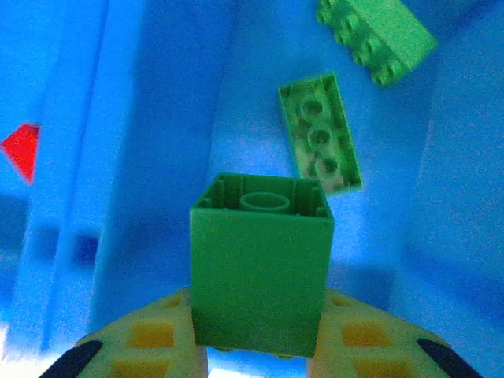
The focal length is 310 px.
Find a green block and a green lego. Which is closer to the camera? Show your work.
Green block: pixel (261, 228), depth ≈ 6.6 cm
Green lego: pixel (387, 41), depth ≈ 15.4 cm
Depths: 6.6 < 15.4
Closer: green block
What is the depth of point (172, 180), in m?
0.126
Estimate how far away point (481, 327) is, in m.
0.127
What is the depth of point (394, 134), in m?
0.184
